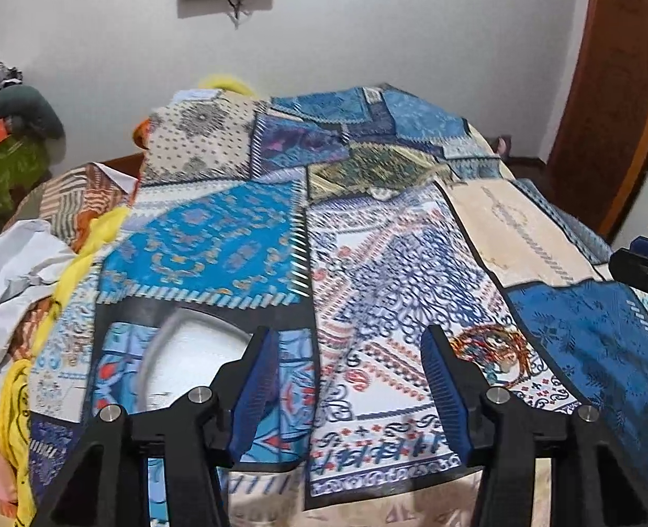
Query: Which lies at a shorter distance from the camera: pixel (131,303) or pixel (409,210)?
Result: Looking at pixel (131,303) and pixel (409,210), what sits nearer the lens is pixel (131,303).
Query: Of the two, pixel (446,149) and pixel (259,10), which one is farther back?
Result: Between pixel (446,149) and pixel (259,10), the greater distance from the camera belongs to pixel (259,10).
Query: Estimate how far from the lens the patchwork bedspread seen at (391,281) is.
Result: The patchwork bedspread seen at (391,281) sits 25.2 cm from the camera.
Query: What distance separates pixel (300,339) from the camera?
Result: Pixel (300,339) is at a depth of 25.6 cm.
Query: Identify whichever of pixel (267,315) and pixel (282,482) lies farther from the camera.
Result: Seen from the camera, of pixel (267,315) and pixel (282,482) the further one is pixel (267,315).
